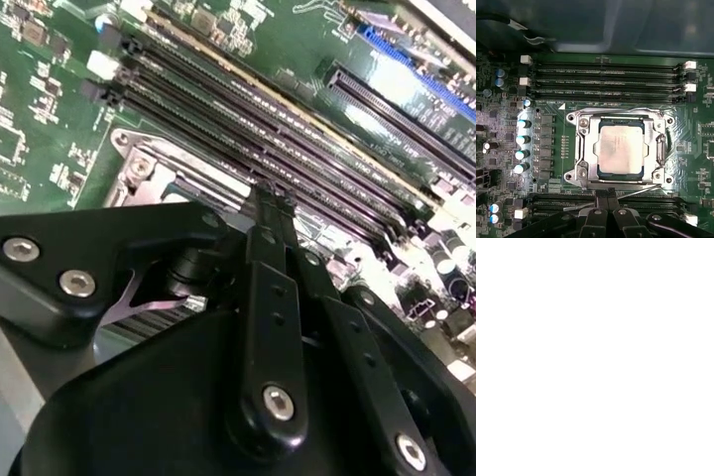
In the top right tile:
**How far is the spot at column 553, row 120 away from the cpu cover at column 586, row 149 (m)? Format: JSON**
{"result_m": 0.041}

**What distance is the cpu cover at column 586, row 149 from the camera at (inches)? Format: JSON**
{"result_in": 7.1}

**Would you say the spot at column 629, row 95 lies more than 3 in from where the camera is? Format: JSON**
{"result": true}

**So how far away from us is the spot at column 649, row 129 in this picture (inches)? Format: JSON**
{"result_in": 7.1}

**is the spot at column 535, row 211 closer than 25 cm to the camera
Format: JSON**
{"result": true}

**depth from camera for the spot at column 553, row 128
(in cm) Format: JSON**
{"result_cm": 18.6}

